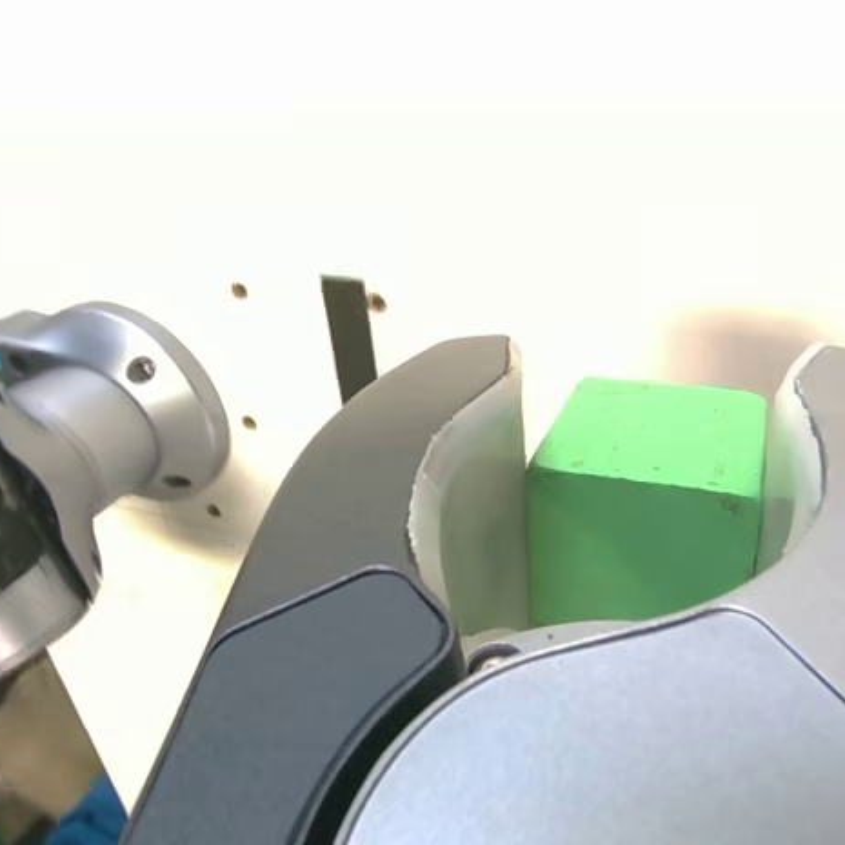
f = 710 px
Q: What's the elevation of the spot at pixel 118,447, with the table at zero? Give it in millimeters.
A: Its height is 41 mm.
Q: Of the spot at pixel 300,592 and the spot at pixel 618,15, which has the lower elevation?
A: The spot at pixel 618,15 is lower.
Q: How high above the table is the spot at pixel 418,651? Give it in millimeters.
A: It's 195 mm up.
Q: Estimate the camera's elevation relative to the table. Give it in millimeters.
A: The camera is at 236 mm.
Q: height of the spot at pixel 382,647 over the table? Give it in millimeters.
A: It's 195 mm up.
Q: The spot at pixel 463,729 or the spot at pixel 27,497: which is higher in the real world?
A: It's the spot at pixel 463,729.
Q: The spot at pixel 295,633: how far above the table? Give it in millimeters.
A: It's 196 mm up.
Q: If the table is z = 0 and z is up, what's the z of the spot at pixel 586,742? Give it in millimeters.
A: It's 202 mm up.
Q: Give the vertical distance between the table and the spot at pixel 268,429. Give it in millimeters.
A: Its height is 0 mm.
